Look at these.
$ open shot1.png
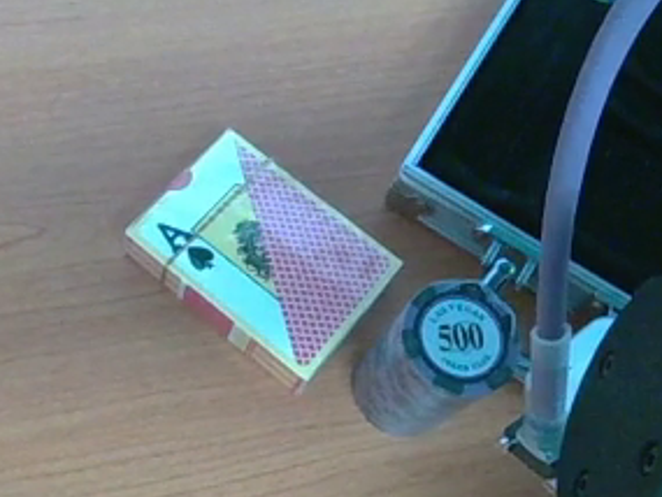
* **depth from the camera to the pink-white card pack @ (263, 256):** 35.3 cm
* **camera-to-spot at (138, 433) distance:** 33.7 cm
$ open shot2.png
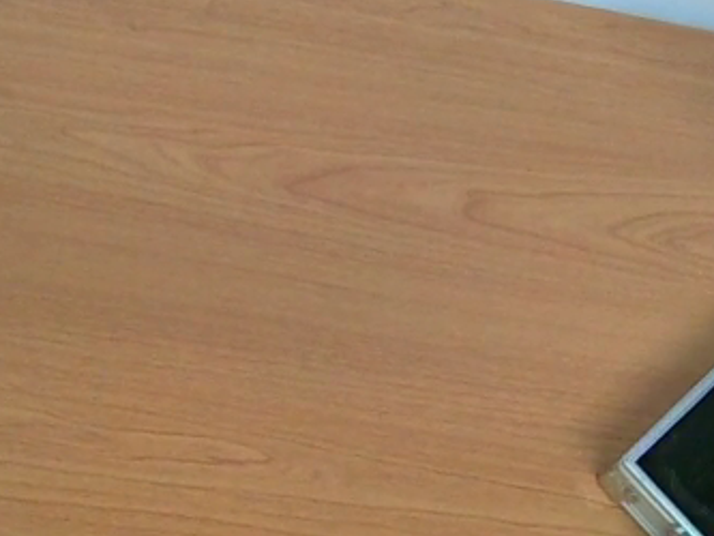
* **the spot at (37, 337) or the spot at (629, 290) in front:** the spot at (37, 337)
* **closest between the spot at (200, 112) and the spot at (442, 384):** the spot at (442, 384)
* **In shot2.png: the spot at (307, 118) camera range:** 52.2 cm
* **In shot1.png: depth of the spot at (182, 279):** 34.3 cm
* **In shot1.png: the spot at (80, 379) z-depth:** 34.0 cm
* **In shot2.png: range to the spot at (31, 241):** 44.2 cm
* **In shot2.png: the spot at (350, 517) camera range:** 39.4 cm
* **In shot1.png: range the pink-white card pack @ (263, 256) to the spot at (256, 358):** 3.9 cm
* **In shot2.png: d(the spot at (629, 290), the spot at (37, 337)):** 33.1 cm
